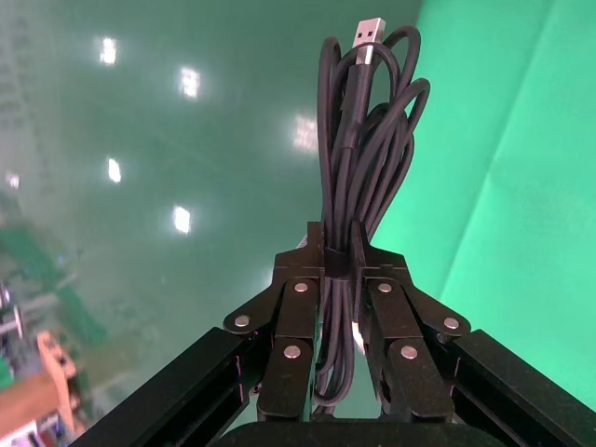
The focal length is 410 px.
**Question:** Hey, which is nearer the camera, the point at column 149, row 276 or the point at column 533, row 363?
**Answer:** point at column 533, row 363

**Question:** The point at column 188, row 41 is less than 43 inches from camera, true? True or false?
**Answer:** true

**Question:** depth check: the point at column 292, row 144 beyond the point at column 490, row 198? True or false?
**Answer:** true

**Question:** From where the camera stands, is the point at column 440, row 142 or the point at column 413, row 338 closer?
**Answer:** point at column 413, row 338

